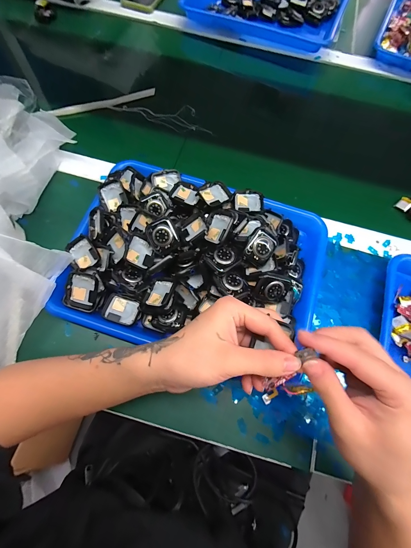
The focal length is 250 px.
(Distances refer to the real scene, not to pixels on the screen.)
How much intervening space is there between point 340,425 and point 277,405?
4.85 inches

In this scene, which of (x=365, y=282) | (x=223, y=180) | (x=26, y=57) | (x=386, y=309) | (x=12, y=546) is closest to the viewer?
(x=12, y=546)

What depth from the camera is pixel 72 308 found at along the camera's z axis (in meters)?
0.318

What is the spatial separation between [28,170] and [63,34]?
0.460 m

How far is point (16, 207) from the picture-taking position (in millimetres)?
367

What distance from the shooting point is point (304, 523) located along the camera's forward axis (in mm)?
847

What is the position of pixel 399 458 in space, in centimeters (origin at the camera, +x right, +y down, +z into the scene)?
(13.7, 13.0, 17.9)

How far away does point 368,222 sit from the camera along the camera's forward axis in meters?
0.448

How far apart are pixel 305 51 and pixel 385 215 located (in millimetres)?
399

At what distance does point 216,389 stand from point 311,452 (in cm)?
13.1

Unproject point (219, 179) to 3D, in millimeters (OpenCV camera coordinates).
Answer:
(30, -201, 534)

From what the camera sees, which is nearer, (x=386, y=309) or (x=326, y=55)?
(x=386, y=309)

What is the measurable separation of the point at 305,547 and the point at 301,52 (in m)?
1.396

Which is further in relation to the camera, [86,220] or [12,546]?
[86,220]

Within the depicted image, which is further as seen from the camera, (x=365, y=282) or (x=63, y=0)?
(x=63, y=0)

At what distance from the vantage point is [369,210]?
44.4 cm

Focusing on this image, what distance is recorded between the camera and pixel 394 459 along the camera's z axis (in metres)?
0.179

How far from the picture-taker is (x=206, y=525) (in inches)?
12.15

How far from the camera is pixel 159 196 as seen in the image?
1.138ft

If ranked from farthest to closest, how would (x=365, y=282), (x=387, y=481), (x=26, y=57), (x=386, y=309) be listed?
(x=26, y=57)
(x=365, y=282)
(x=386, y=309)
(x=387, y=481)

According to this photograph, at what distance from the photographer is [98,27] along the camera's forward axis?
592 mm

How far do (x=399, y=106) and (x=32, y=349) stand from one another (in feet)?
2.645

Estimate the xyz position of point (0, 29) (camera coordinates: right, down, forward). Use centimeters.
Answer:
(-53.5, -63.7, 65.9)
